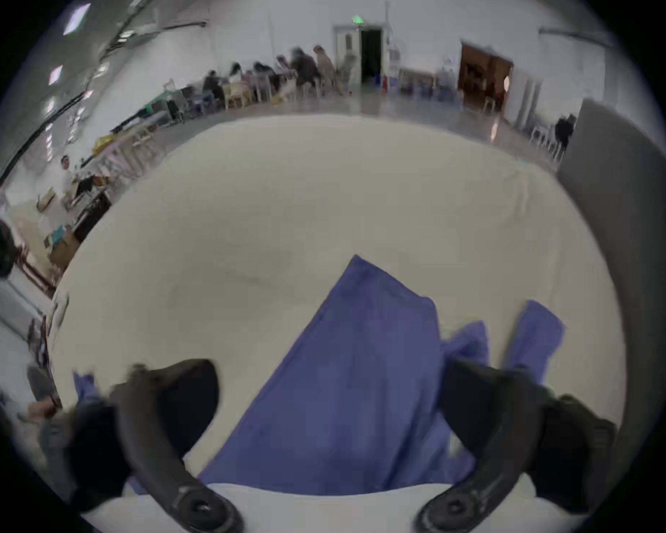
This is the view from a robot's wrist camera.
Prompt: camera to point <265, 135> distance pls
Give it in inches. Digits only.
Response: 25.0

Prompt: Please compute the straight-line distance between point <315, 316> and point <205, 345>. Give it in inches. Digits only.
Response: 6.2

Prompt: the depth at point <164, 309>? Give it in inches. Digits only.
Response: 10.3

